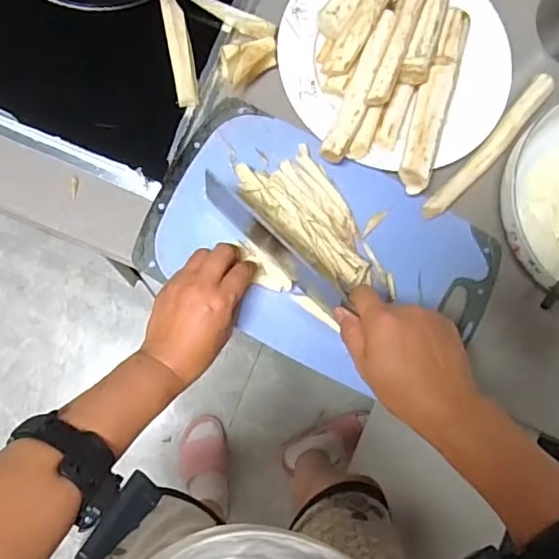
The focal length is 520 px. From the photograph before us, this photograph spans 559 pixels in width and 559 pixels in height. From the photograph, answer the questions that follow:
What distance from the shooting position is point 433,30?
53.5 cm

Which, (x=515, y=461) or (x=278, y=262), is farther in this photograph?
(x=278, y=262)

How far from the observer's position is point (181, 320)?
1.442ft

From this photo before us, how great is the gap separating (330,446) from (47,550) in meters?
0.993

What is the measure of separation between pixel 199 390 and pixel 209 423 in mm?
90

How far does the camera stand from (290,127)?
1.810ft

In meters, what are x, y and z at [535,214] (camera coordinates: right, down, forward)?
(0.264, -0.067, 0.566)

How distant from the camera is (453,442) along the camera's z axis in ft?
1.195

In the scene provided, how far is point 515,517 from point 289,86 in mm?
431

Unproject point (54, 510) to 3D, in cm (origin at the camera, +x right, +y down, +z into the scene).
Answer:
(-14.7, 15.2, 32.8)

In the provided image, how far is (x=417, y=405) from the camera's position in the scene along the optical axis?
380 mm

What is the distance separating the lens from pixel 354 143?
20.85 inches

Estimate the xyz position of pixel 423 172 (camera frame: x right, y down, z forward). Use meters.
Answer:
(0.137, -0.102, 0.518)

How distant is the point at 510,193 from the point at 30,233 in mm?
1094

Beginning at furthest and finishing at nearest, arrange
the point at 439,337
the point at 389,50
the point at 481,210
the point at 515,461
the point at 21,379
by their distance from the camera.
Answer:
the point at 21,379 > the point at 481,210 > the point at 389,50 > the point at 439,337 > the point at 515,461

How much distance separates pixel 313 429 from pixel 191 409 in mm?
306

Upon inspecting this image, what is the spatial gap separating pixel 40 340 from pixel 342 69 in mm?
1010

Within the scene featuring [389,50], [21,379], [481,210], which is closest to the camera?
[389,50]

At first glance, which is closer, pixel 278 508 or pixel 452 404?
pixel 452 404

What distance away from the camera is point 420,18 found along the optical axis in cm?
53.0

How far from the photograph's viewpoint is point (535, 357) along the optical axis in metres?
0.613

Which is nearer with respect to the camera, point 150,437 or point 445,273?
point 445,273

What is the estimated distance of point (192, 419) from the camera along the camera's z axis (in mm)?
1263
